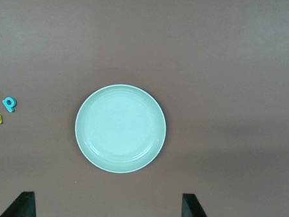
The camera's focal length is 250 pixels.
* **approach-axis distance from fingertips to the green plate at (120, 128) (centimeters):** 39.9
